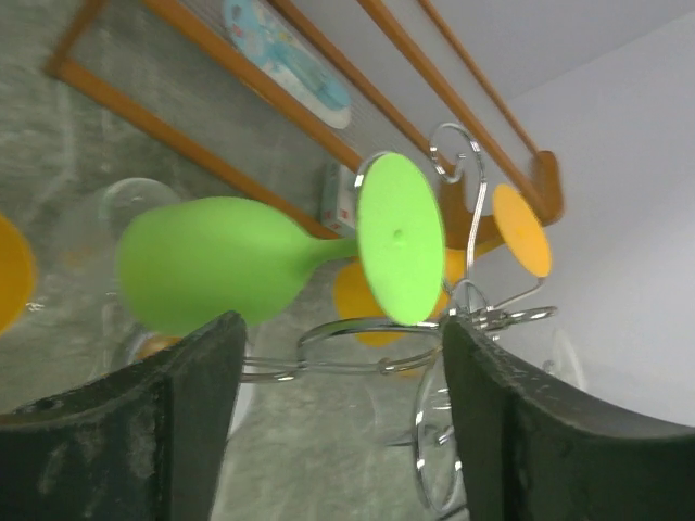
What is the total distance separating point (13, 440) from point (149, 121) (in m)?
0.511

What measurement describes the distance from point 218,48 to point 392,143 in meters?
0.271

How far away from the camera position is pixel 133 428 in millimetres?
77

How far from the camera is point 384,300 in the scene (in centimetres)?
19.0

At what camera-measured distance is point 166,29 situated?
569 mm

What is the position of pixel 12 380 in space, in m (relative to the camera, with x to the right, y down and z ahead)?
(-0.259, 0.093, 0.367)

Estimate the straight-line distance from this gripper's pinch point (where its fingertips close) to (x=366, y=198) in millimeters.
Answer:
57

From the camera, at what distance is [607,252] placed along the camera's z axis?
29.47 inches

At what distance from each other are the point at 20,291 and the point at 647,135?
0.839 m

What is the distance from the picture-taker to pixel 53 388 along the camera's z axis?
386 mm

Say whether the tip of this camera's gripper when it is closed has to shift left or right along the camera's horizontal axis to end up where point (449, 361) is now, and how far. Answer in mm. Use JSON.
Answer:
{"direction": "right", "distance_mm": 31}

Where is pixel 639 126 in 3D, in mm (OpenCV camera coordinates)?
(473, -217, 739)

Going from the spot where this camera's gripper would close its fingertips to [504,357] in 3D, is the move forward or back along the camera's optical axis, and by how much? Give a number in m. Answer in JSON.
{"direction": "back", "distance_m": 0.047}

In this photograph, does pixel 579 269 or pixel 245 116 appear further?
pixel 579 269

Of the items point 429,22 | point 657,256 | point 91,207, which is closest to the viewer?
point 91,207

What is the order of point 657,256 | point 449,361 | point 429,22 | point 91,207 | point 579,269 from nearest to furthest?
point 449,361 < point 91,207 < point 429,22 < point 657,256 < point 579,269

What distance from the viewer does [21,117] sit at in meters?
0.423

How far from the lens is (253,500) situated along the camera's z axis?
1.610 feet

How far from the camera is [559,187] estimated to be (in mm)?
569

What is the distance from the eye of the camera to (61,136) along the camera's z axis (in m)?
0.445

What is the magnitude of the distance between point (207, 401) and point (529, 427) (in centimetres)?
7.4

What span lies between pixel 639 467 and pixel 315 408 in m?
0.569

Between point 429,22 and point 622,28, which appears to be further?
point 622,28

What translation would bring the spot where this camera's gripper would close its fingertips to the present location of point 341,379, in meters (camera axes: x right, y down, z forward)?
(-0.006, 0.143, 0.486)

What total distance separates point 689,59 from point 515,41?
0.265m

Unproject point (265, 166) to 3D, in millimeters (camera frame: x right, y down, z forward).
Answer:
(-109, -126, 633)

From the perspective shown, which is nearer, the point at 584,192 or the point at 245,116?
the point at 245,116
